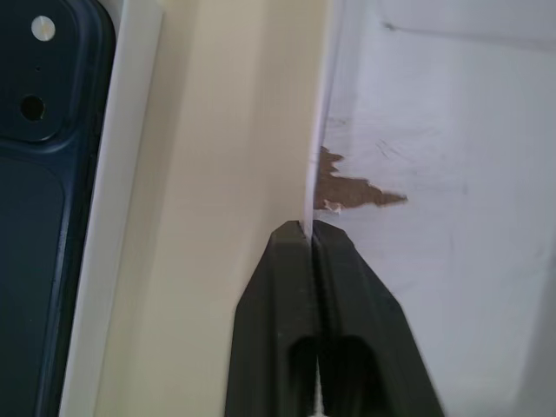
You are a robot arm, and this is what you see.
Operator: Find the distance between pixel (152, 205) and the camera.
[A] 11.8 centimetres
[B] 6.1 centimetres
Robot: A
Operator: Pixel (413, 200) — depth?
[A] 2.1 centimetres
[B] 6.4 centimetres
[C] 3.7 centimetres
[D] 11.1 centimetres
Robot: D
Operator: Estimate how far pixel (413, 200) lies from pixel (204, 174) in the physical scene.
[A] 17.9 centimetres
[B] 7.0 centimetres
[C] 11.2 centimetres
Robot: B
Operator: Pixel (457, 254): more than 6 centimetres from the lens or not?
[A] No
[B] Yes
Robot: B
